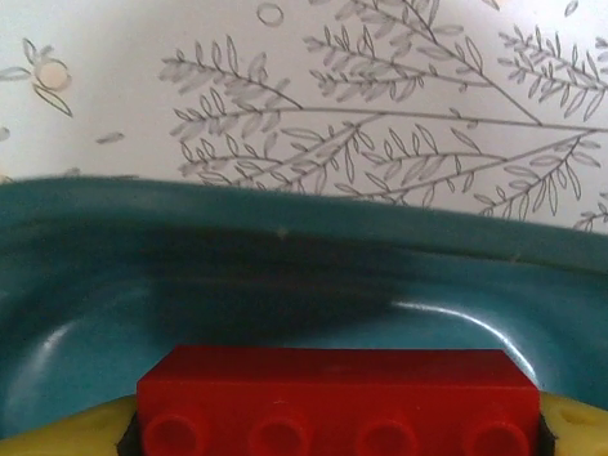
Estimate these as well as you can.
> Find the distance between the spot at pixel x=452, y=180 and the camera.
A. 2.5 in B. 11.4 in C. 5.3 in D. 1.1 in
C. 5.3 in
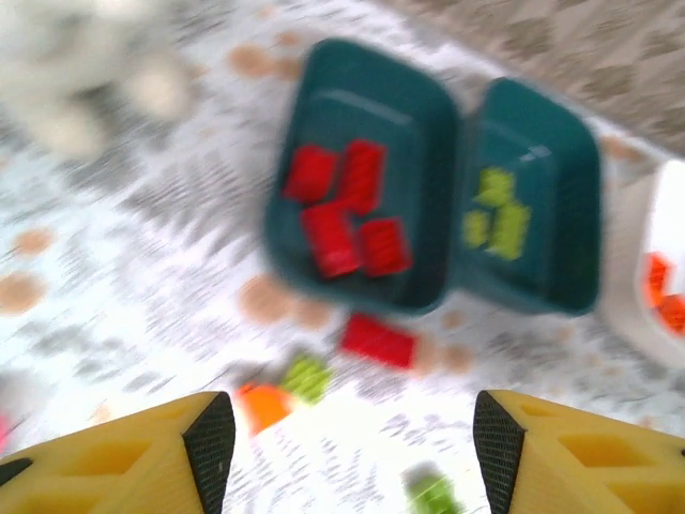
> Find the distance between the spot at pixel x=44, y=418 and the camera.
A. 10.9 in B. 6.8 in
A. 10.9 in
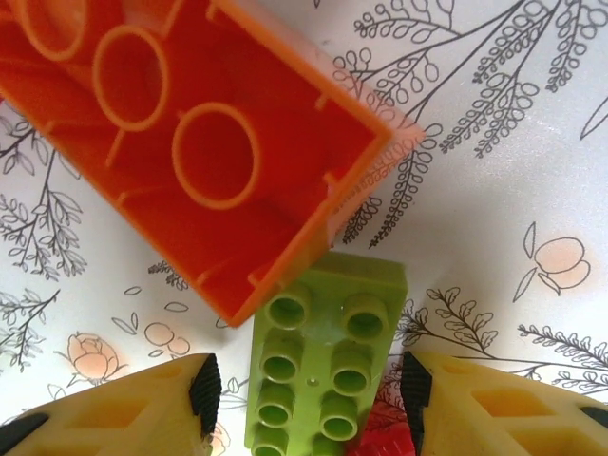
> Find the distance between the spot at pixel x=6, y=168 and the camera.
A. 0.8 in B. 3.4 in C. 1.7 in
B. 3.4 in
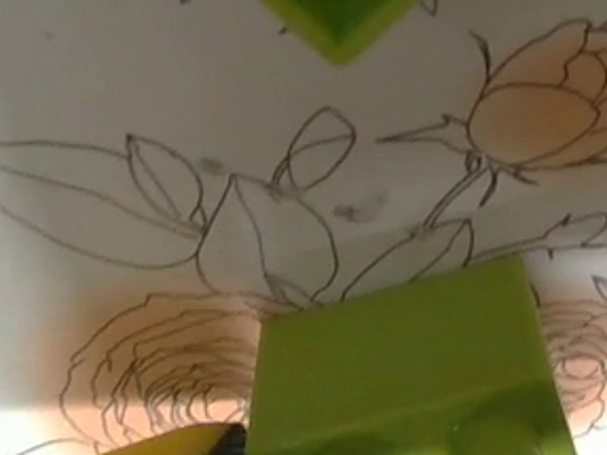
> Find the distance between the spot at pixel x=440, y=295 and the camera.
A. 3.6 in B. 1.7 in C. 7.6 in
A. 3.6 in
